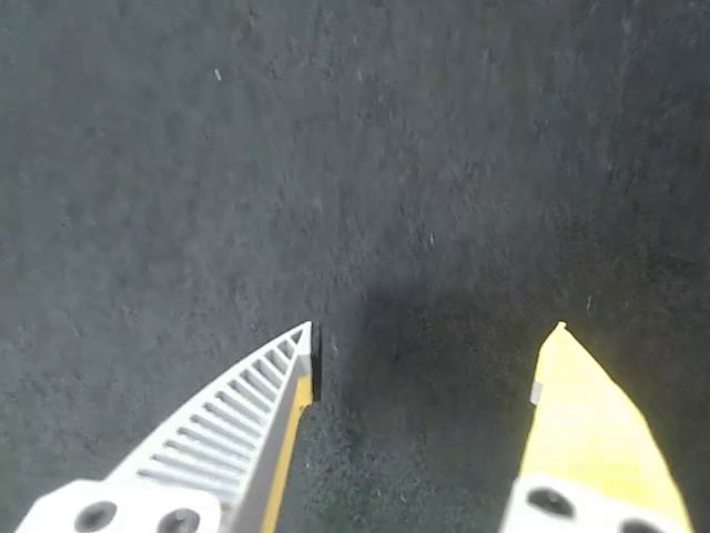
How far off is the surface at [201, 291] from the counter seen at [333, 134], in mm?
59 mm
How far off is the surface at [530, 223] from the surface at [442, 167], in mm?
29 mm
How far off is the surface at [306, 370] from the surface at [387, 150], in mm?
65 mm
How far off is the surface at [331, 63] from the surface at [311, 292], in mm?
64 mm
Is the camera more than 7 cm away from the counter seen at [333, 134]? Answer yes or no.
Yes
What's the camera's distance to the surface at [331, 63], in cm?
14.1 cm
